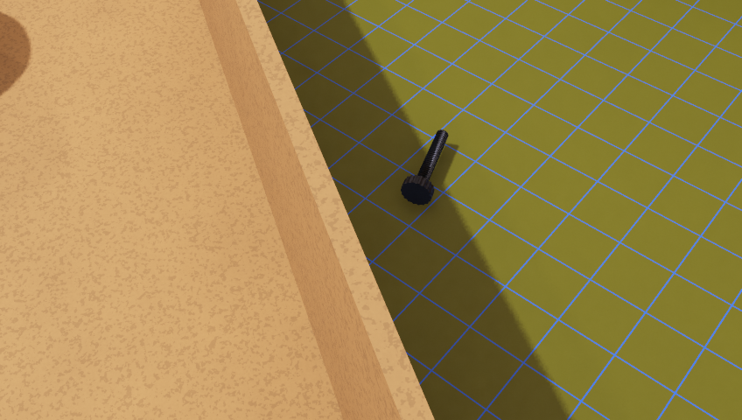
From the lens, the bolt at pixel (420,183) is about 0.234 metres away.
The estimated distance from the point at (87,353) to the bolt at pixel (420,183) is 0.102 metres.
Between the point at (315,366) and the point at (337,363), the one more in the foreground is the point at (337,363).
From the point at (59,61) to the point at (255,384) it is 0.149 metres.
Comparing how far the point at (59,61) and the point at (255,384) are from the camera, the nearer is the point at (255,384).
